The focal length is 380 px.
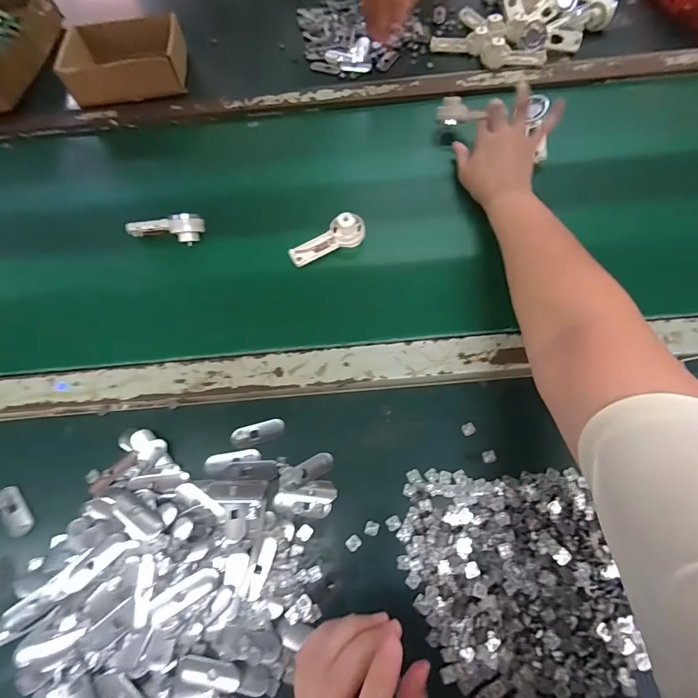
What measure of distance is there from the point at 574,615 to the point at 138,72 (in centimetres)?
81.3

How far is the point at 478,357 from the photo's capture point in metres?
0.39

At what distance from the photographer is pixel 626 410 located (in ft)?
0.69

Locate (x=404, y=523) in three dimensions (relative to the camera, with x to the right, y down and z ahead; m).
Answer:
(0.048, 0.150, 0.325)

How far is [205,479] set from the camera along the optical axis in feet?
1.12

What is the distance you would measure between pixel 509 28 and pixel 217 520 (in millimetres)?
775

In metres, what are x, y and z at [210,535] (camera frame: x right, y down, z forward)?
(-0.117, 0.158, 0.319)

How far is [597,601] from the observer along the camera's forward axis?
28.7 centimetres

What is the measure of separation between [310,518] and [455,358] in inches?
8.11

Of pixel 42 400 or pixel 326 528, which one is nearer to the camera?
pixel 326 528

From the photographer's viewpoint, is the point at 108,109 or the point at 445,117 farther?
the point at 108,109

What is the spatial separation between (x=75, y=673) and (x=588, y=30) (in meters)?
0.98

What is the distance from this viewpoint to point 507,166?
1.433 feet

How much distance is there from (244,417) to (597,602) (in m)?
0.33

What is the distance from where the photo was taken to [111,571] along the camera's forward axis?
298mm

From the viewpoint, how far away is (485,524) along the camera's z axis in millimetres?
320

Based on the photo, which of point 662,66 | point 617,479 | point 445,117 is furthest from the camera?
point 662,66

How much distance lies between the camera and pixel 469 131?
0.50 m

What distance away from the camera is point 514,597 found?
11.51 inches

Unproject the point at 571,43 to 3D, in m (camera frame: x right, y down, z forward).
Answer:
(0.327, -0.450, 0.557)

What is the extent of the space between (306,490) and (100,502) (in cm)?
17.6

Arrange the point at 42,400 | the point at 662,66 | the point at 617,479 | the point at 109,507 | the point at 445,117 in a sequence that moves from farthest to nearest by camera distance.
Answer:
the point at 662,66 > the point at 445,117 > the point at 42,400 > the point at 109,507 > the point at 617,479

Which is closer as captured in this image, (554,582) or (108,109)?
(554,582)
